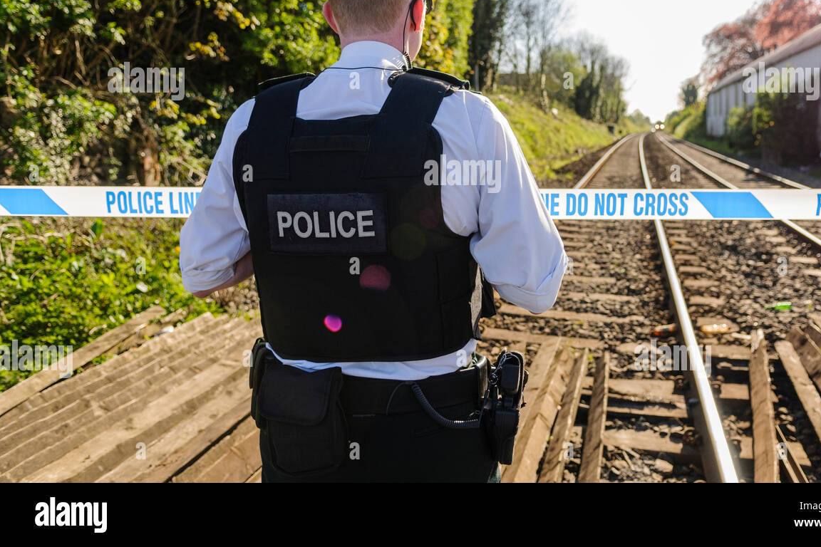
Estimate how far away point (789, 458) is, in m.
2.94
